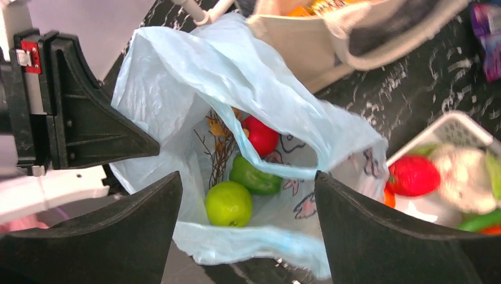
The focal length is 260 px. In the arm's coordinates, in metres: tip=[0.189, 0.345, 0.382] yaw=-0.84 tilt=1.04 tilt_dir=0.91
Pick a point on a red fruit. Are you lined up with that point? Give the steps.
Red fruit: pixel (415, 176)
Where the gripper would land, going straight down: (303, 179)
Error right in the picture ~ 0.165 m
Error up in the picture ~ 0.003 m
Picture right, in the arm's axes = (cos(yaw), sin(yaw)) = (cos(-0.84), sin(-0.84)) = (0.667, -0.745)
Picture up, in the arm's axes = (-sin(yaw), cos(yaw)) = (0.745, 0.667)
Move = error right * picture right + error up * picture up = 0.165 * (0.667, -0.745) + 0.003 * (0.745, 0.667) = (0.112, -0.121) m
Goal = tip + move = (0.189, 0.345) + (0.112, -0.121) = (0.301, 0.224) m
Length of the move = sqrt(0.112**2 + (-0.121)**2) = 0.165 m
Lined up (within 0.02 m)? 0.165 >= 0.02, so no
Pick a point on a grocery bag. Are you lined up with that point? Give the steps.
Grocery bag: pixel (209, 72)
Where the gripper would land, going straight down: (303, 179)
Error right in the picture ~ -0.036 m
Error up in the picture ~ 0.078 m
Picture right, in the arm's axes = (cos(yaw), sin(yaw)) = (cos(-0.84), sin(-0.84)) = (0.667, -0.745)
Picture up, in the arm's axes = (-sin(yaw), cos(yaw)) = (0.745, 0.667)
Move = error right * picture right + error up * picture up = -0.036 * (0.667, -0.745) + 0.078 * (0.745, 0.667) = (0.034, 0.079) m
Goal = tip + move = (0.189, 0.345) + (0.034, 0.079) = (0.223, 0.424) m
Length of the move = sqrt(0.034**2 + 0.079**2) = 0.086 m
Lined up (within 0.02 m)? 0.086 >= 0.02, so no
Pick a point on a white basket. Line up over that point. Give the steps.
White basket: pixel (454, 129)
Where the gripper would land, going straight down: (303, 179)
Error right in the picture ~ 0.237 m
Error up in the picture ~ 0.072 m
Picture right, in the arm's axes = (cos(yaw), sin(yaw)) = (cos(-0.84), sin(-0.84)) = (0.667, -0.745)
Picture up, in the arm's axes = (-sin(yaw), cos(yaw)) = (0.745, 0.667)
Move = error right * picture right + error up * picture up = 0.237 * (0.667, -0.745) + 0.072 * (0.745, 0.667) = (0.212, -0.129) m
Goal = tip + move = (0.189, 0.345) + (0.212, -0.129) = (0.401, 0.216) m
Length of the move = sqrt(0.212**2 + (-0.129)**2) = 0.248 m
Lined up before moving (within 0.02 m)? 0.248 >= 0.02, so no
